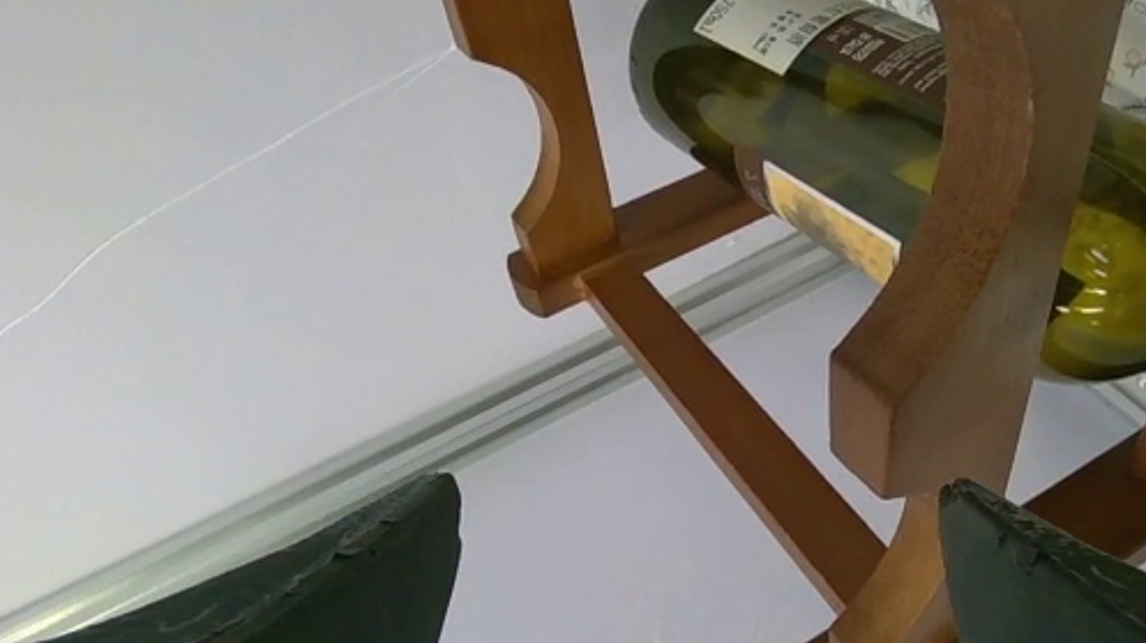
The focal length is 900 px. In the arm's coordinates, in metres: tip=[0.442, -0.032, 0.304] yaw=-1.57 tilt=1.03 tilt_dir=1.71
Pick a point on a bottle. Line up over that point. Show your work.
Bottle: at (792, 86)
Spot straight below the gripper: (846, 409)
Gap right in the image: about -0.125 m
Gap up in the image: about -0.048 m, after correcting for the viewing angle (in raw pixels, the point is above the landing spot)
Image right, in the arm's axes = (cos(yaw), sin(yaw)) = (cos(-1.57), sin(-1.57)) = (0.001, -1.000)
Image up, in the arm's axes = (-sin(yaw), cos(yaw)) = (1.000, 0.001)
Move = gap right * image right + gap up * image up = -0.125 * (0.001, -1.000) + (-0.048) * (1.000, 0.001) = (-0.048, 0.125) m
Target = tip + move = (0.442, -0.032) + (-0.048, 0.125) = (0.394, 0.093) m
Length of the move = sqrt((-0.048)^2 + 0.125^2) = 0.134 m
Lined up before the move (within 0.02 m)? 0.134 >= 0.02, so no
